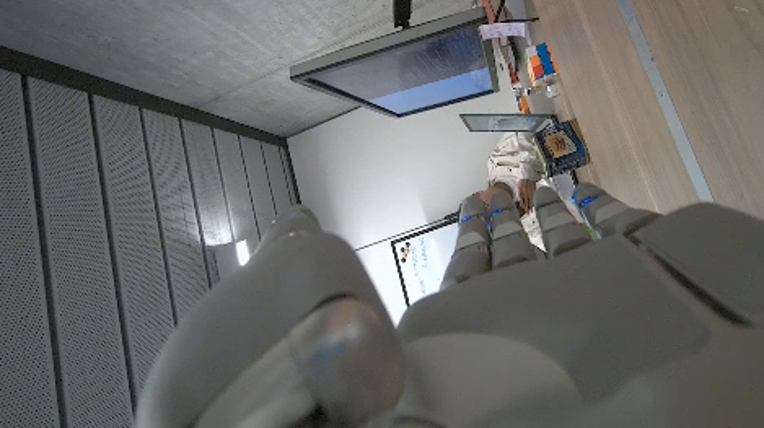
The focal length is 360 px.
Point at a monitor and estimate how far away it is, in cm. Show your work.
Location: (404, 69)
Endpoints: (329, 94), (490, 48)
Apparent size = sqrt((490 - 329)^2 + (94 - 48)^2) = 167 px
Real size: about 35.3 cm
Depth = focal length * real size / apparent size = 360 * 35.3 / 167 = 76.1 cm
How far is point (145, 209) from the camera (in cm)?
148.1
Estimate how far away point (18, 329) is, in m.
1.016
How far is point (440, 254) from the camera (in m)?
2.039
